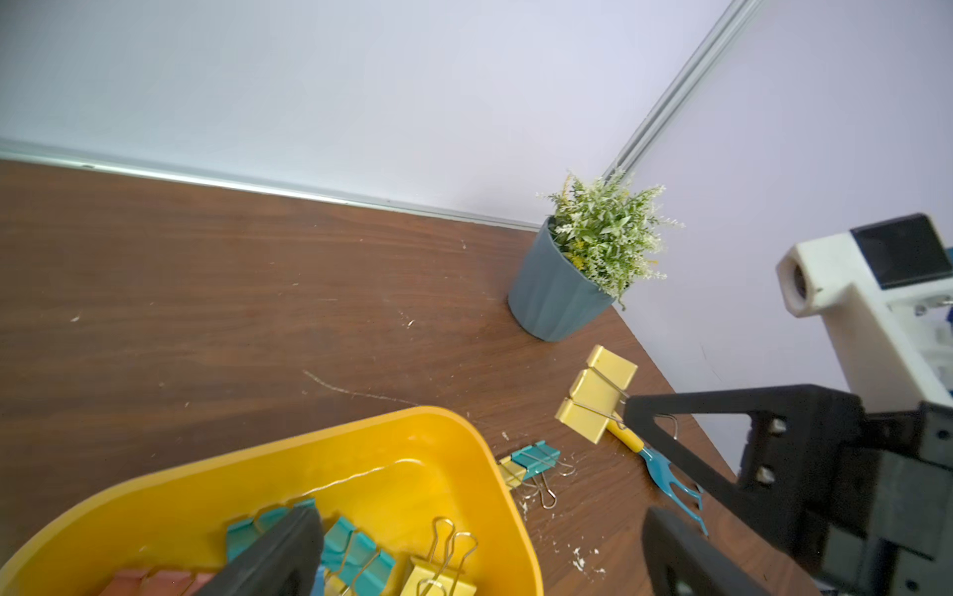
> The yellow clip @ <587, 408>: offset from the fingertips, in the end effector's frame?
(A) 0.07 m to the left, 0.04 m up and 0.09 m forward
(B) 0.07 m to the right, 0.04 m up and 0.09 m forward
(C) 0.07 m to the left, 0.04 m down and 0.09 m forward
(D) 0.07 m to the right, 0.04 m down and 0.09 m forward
(D)
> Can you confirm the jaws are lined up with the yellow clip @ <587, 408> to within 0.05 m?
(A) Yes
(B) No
(B)
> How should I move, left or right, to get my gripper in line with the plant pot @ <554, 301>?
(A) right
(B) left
(A)
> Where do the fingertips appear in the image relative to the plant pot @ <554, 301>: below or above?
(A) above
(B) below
(B)
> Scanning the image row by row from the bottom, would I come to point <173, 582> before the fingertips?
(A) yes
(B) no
(A)
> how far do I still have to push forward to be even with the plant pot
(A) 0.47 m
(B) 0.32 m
(B)
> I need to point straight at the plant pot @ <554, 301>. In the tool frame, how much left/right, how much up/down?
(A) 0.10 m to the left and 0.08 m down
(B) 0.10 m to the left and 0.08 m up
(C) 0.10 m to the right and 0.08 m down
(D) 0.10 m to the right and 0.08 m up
(C)
